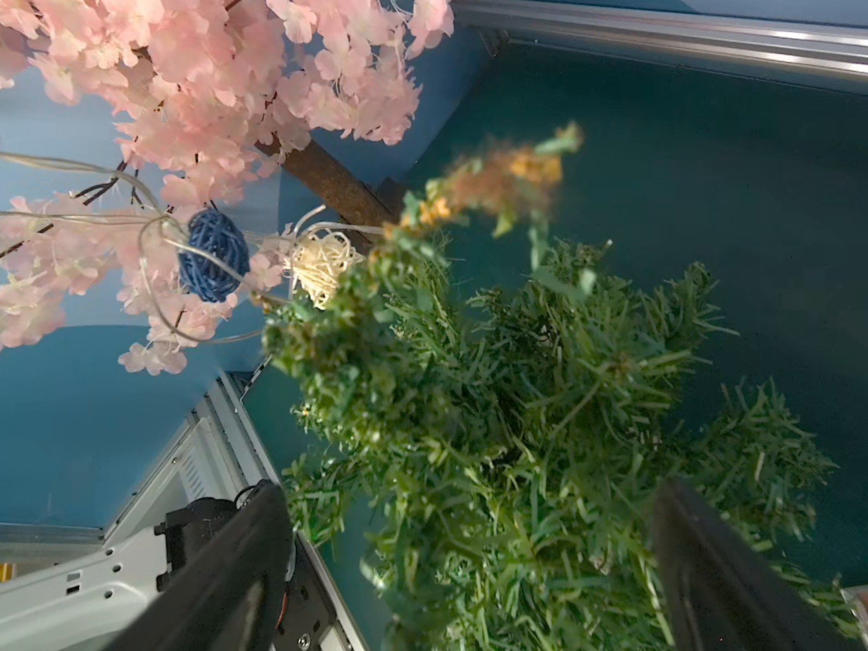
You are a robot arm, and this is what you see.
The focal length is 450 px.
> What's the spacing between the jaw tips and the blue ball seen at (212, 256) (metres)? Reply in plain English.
Straight-line range from the fingertips to the blue ball seen at (212, 256): 0.375 meters.
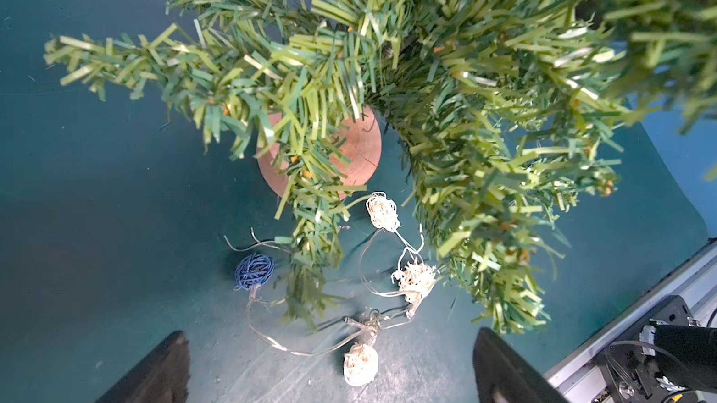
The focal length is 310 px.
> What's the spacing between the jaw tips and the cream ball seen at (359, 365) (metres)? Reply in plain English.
Straight-line range from the fingertips to the cream ball seen at (359, 365): 0.185 meters.
